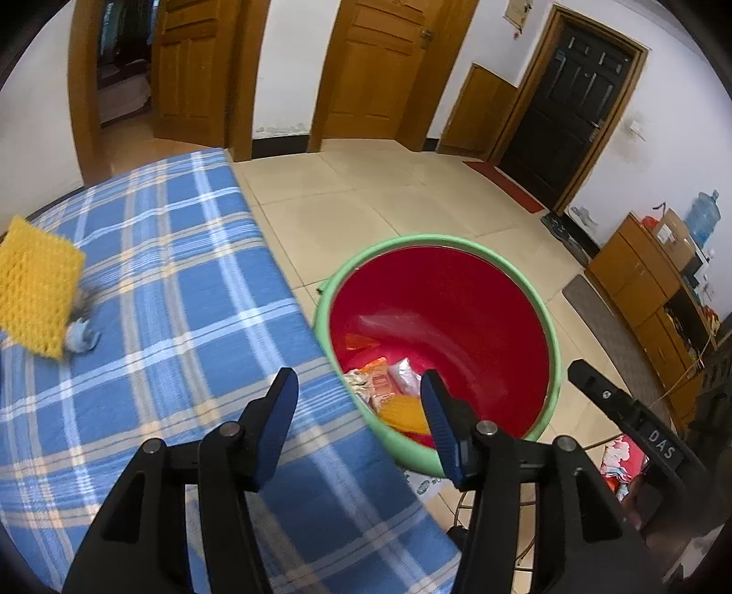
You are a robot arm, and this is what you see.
the table seen at (160, 274) depth estimate:
171 mm.
the point at (352, 210) distance from lens:
1242 mm.
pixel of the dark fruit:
Can't see any dark fruit.
